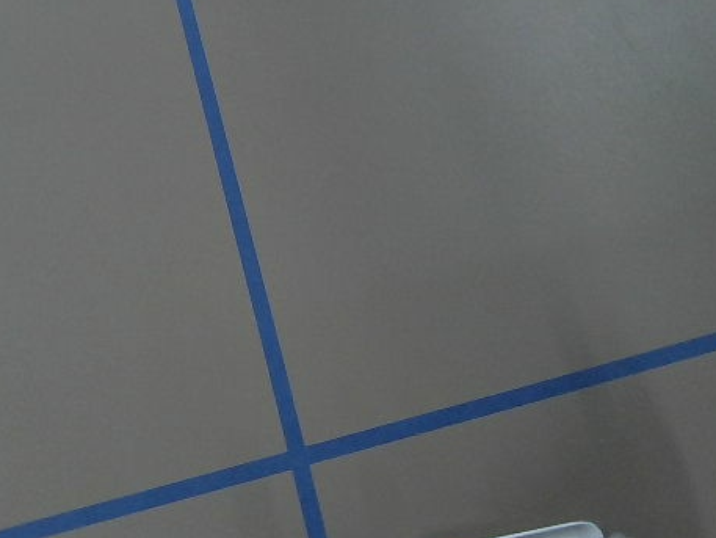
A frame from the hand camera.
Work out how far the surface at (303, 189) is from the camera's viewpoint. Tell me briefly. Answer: 44.3 cm or so.
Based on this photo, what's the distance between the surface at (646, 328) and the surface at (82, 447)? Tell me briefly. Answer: Just about 32.7 cm.
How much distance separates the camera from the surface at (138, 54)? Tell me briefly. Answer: Somewhere near 45.9 cm.
